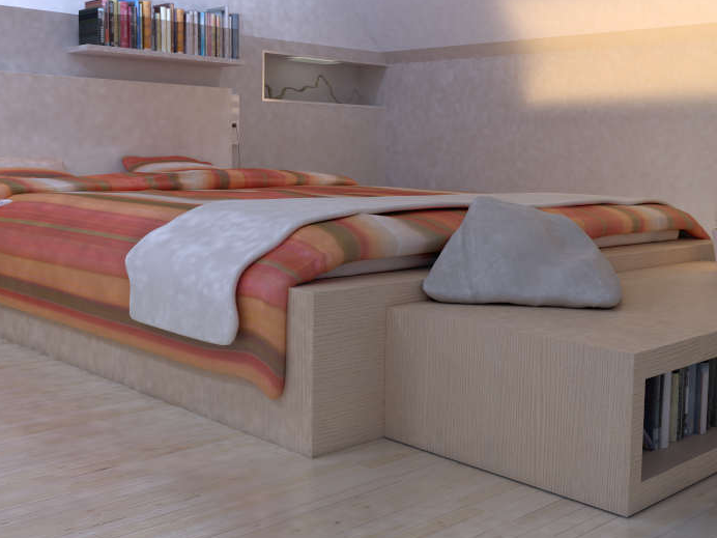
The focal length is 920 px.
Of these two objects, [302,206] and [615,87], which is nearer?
[302,206]

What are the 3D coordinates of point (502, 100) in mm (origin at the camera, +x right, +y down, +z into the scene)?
(858, -1011, 5426)

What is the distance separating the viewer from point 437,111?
5822mm

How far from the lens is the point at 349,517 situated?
5.49 feet

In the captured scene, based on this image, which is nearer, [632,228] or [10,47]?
[632,228]

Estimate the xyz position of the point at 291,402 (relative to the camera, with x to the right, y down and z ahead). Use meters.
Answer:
(-0.14, 0.29, 2.03)

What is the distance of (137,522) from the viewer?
65.2 inches

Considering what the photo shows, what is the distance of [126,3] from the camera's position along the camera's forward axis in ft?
15.2

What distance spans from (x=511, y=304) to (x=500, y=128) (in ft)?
11.4

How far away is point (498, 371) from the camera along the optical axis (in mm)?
1862

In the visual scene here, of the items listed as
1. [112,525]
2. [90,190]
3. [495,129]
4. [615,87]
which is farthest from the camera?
[495,129]

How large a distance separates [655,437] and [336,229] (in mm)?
843

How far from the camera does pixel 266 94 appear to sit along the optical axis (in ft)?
19.2

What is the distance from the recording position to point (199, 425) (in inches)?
87.7

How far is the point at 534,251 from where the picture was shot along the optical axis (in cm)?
218

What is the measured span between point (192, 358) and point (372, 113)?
4.05 m

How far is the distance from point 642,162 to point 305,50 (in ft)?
7.16

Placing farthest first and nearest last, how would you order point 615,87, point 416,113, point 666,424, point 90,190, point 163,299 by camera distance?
point 416,113
point 615,87
point 90,190
point 163,299
point 666,424

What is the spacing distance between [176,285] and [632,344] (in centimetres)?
108

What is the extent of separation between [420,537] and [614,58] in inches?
151

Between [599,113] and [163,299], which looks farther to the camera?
[599,113]

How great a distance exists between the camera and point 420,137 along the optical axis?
596cm

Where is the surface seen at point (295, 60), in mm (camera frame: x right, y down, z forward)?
(-398, -1329, 5854)
